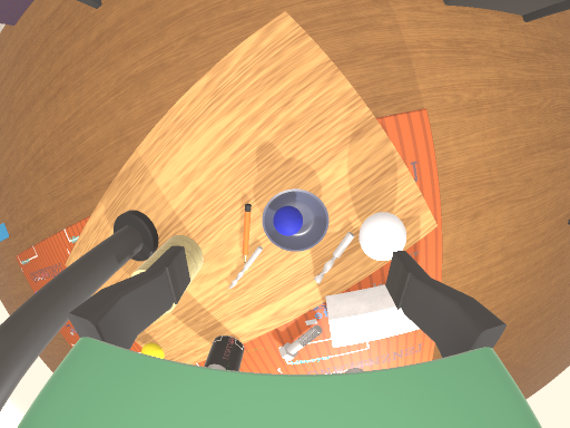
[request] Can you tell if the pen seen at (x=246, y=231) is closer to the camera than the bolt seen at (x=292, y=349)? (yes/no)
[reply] yes
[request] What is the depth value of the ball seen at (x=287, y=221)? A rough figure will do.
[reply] about 31 cm
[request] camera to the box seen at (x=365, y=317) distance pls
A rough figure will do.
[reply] about 33 cm
